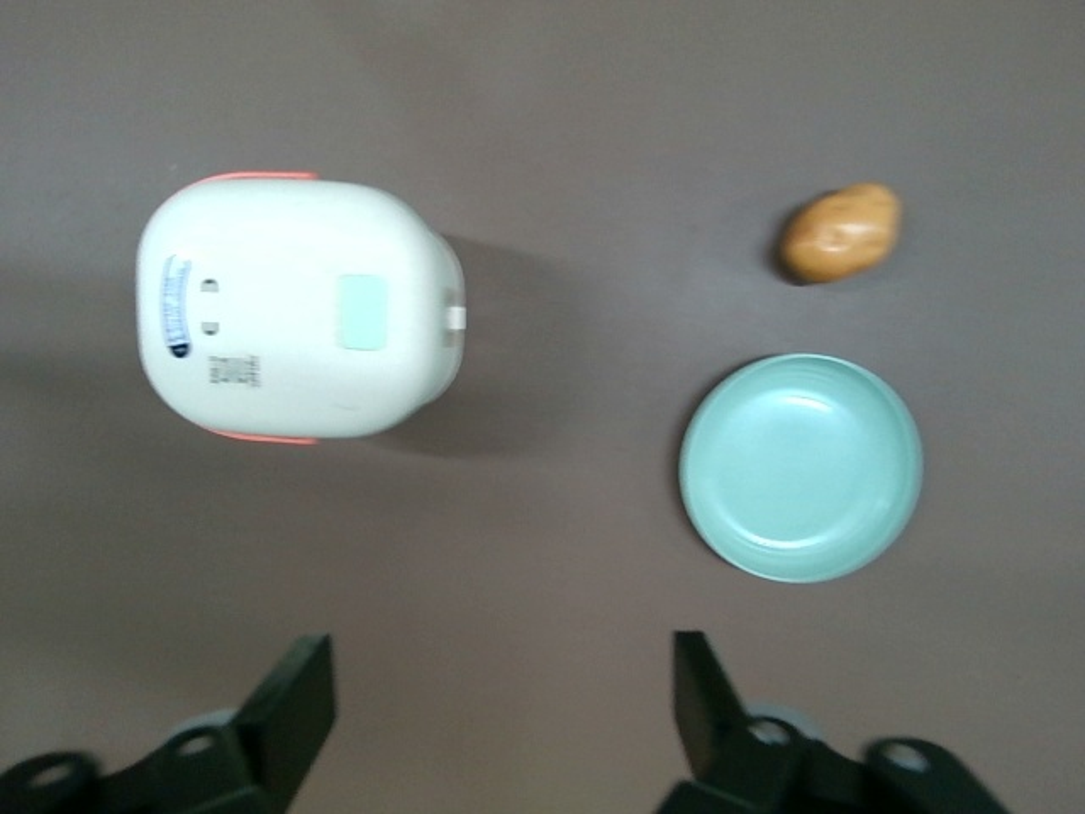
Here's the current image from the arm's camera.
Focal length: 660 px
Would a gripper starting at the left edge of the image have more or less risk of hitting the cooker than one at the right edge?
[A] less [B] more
B
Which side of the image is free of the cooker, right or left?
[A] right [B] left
A
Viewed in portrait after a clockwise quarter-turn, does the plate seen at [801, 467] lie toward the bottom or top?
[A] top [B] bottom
B
